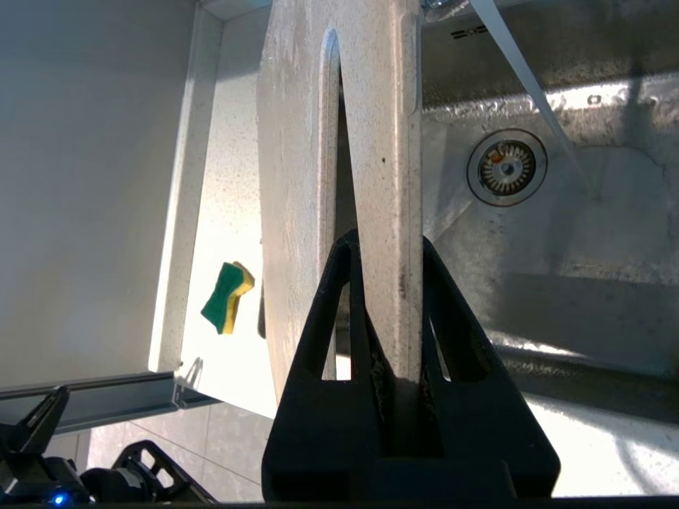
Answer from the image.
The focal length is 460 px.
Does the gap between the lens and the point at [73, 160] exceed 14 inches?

Yes

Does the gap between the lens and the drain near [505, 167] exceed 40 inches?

No

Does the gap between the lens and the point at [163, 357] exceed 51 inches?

No

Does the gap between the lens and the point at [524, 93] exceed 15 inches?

Yes

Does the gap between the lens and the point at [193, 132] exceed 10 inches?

Yes

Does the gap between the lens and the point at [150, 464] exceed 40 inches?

No

